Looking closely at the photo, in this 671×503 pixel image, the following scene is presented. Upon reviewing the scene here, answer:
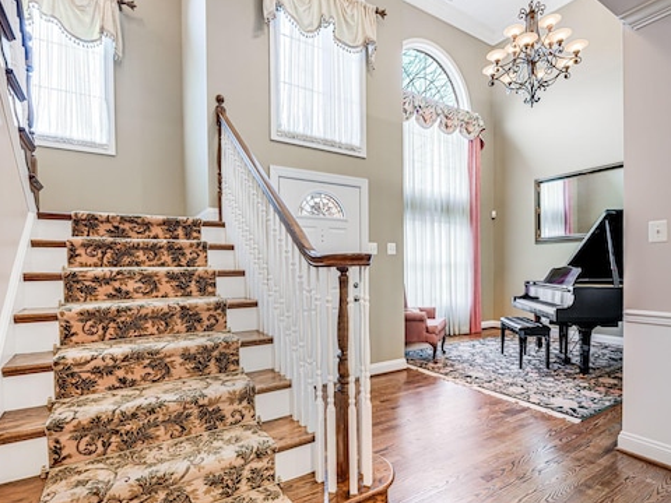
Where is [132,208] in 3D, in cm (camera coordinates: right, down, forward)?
(-202, -41, 386)

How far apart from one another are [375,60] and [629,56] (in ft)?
8.31

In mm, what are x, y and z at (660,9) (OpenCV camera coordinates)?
(1814, -1346, 2156)

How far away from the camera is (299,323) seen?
1.89 meters

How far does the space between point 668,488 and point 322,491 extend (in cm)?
181

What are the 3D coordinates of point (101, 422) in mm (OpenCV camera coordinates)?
(-970, 714, 1574)

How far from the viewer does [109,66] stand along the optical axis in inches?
149

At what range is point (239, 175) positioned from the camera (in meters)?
2.88

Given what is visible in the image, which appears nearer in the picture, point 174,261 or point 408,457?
point 408,457

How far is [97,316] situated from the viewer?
6.66 ft

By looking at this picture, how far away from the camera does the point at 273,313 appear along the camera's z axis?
2.24 meters

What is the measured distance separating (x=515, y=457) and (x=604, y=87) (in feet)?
17.7

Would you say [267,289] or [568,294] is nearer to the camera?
[267,289]

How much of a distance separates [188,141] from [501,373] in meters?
3.96

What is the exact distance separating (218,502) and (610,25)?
23.0 feet

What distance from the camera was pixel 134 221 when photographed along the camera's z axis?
285 centimetres

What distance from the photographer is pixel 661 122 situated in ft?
7.14

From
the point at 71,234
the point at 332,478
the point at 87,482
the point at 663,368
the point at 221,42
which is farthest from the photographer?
the point at 221,42

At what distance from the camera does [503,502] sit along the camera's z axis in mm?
1792

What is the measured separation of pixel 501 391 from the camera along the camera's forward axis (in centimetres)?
333

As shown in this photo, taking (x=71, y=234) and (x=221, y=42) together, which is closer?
(x=71, y=234)

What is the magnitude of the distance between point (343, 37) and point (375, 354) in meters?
3.27

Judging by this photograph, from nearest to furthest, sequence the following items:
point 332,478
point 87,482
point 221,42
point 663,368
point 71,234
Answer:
1. point 87,482
2. point 332,478
3. point 663,368
4. point 71,234
5. point 221,42
